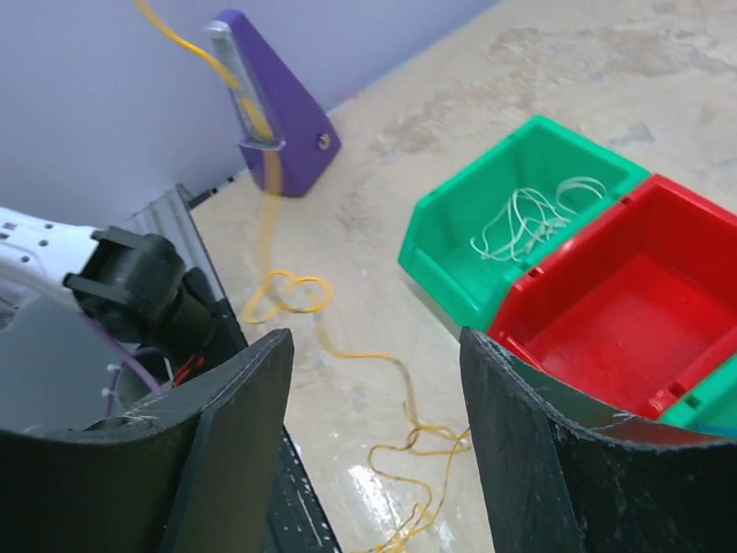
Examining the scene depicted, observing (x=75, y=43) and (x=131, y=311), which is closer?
(x=131, y=311)

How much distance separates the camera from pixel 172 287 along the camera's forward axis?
40.3cm

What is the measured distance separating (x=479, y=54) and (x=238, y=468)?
662mm

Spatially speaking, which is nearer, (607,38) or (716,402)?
(716,402)

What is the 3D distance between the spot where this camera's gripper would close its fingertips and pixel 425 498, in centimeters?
23.9

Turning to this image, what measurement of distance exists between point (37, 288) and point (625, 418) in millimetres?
442

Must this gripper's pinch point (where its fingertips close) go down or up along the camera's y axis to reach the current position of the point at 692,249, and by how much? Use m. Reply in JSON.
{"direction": "up", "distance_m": 0.043}

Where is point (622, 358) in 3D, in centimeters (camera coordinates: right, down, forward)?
(18.7, 5.7, 34.3)

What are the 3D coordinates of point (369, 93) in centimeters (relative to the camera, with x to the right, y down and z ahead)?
(-1.3, -27.8, 66.2)

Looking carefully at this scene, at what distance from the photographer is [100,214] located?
2.140 feet

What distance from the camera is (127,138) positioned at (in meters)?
0.607

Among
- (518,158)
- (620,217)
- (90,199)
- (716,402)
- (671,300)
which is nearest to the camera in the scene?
(716,402)

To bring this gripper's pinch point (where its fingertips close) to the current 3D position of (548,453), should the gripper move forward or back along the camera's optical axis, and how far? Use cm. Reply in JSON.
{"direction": "back", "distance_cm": 7.8}

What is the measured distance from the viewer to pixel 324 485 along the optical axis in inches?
14.51

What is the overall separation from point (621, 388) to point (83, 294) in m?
0.425

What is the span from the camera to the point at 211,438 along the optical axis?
7.8 cm

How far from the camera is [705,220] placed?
0.308 m

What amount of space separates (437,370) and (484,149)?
0.272 metres

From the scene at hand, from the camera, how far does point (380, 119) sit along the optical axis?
0.617 meters

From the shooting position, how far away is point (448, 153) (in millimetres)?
535

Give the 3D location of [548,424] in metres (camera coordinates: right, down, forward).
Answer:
(0.027, 0.022, 0.072)

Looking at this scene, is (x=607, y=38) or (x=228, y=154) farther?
(x=228, y=154)

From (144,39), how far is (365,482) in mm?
567

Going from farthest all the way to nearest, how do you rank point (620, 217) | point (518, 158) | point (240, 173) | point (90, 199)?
1. point (240, 173)
2. point (90, 199)
3. point (518, 158)
4. point (620, 217)

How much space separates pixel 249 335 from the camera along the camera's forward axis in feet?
1.584

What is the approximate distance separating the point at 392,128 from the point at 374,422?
1.269ft

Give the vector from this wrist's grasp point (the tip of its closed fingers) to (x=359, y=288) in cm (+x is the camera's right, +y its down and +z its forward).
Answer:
(-1.7, -1.3, 31.9)
